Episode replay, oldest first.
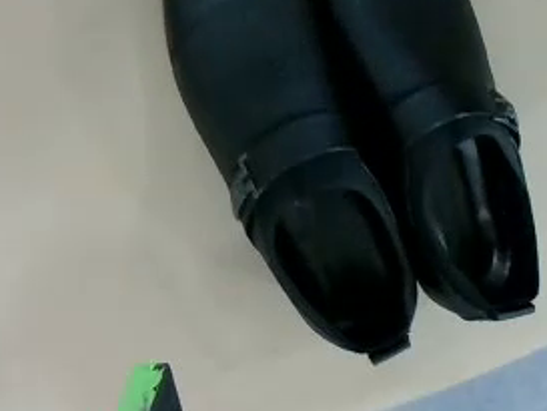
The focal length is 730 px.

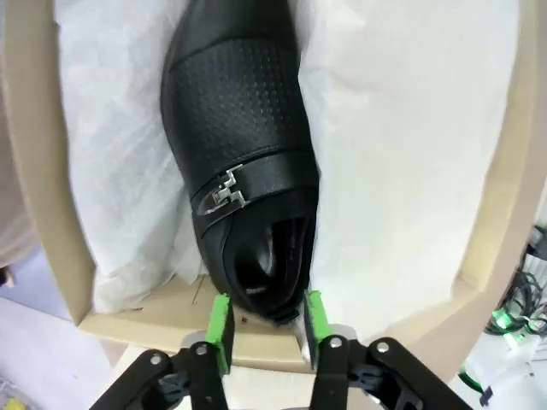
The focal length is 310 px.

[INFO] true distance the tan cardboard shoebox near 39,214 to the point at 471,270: 16.8 in
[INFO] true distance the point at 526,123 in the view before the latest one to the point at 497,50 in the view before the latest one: 2.0 in
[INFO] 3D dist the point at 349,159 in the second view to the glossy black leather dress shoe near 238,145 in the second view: 2.7 in
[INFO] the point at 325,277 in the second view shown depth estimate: 7.6 in
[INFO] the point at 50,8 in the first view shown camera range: 15.9 in
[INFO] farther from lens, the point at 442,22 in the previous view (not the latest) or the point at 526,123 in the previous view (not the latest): the point at 526,123 in the previous view (not the latest)
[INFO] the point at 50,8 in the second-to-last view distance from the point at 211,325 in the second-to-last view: 8.8 in
